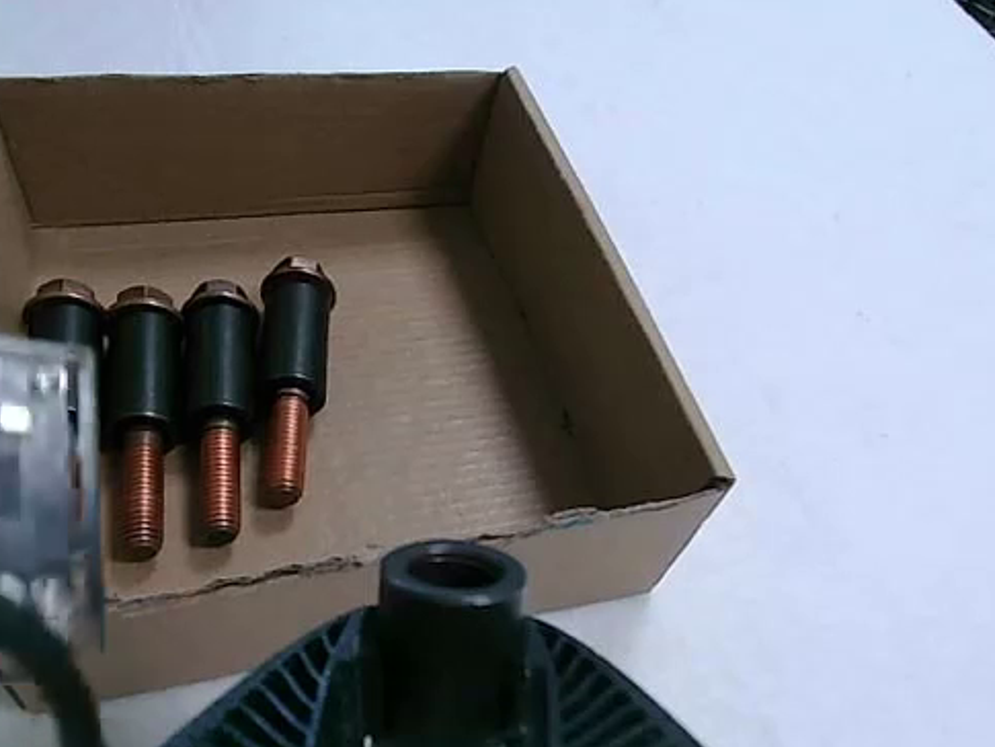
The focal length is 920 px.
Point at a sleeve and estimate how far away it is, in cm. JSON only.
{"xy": [448, 704], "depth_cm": 12.3}
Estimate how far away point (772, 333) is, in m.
0.301
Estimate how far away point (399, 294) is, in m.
0.279
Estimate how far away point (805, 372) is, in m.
0.293
